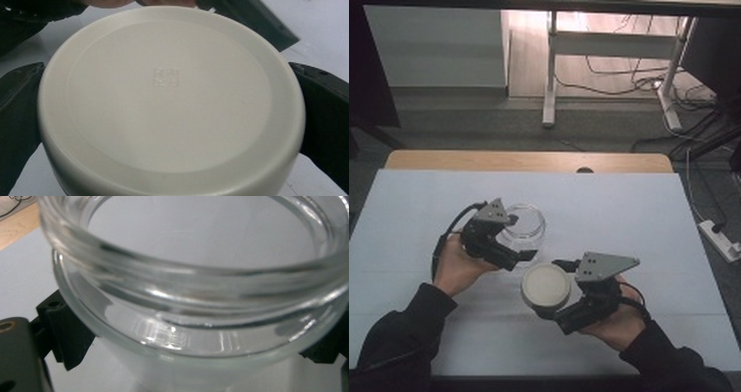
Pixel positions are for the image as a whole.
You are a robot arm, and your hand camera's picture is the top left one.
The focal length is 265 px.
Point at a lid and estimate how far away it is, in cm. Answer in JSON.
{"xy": [172, 104], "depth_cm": 7.4}
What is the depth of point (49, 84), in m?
0.078
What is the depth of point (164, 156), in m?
0.063
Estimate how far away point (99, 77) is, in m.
0.080
